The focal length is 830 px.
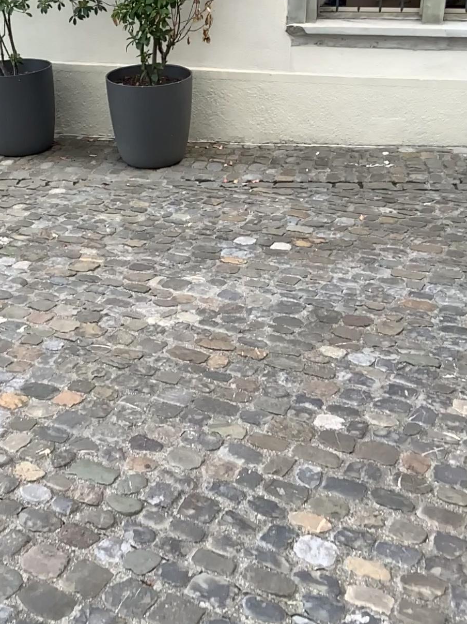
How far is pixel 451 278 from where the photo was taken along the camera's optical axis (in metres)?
3.51

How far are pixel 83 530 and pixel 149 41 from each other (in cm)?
345

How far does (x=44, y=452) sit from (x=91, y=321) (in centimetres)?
84

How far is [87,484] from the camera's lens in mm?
2321

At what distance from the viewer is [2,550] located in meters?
2.09

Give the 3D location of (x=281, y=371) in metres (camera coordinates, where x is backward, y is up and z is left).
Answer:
(-2.85, -0.20, -0.16)

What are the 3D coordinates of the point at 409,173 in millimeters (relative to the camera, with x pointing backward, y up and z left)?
(-4951, 825, -1045)

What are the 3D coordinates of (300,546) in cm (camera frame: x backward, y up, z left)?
(-209, -58, -17)

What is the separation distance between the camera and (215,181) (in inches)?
189

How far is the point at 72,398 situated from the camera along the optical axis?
2.70 meters

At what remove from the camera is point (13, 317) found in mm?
3234

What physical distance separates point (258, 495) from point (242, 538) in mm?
172

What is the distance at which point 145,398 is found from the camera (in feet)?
8.88

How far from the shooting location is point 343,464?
2390 millimetres

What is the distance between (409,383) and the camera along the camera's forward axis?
9.12 ft

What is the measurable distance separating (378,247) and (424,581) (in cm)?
210
